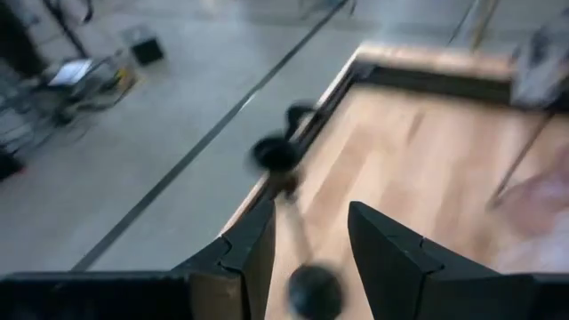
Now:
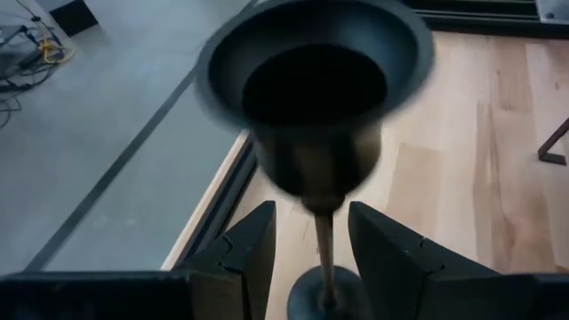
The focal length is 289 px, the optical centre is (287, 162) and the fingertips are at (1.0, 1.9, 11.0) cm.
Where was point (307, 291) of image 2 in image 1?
[305, 292]
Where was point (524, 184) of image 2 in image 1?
[475, 227]
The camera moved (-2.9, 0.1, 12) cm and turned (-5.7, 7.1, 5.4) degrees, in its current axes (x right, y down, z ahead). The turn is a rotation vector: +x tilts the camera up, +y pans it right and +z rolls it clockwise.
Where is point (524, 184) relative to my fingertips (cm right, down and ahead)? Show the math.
In image 1: (475, 227)
Lens distortion: small
Corrected for the turn = (475, 227) rotated by (5.7, -7.1, -5.4) degrees = (429, 179)
Shift in x = 429 − 524 = -95 px
Pixels from centre = 429 − 287 = 142 px
Depth = (focal length × move right − pixels from centre × move ahead) / shift = (289 × (-2.9) − 142 × 12) / (-95) = (-838.1 − 1704) / (-95) = -2542.1 / (-95) = 26.8 cm
Right of the camera ≈ 22.4 cm
Down from the camera ≈ 2.1 cm
Offset = (right, down, depth) − fingertips = (22.4, 2.1, 26.8) − (1.0, 1.9, 11.0) = (21.4, 0.2, 15.8) cm
Is that point where the fingertips would close? no
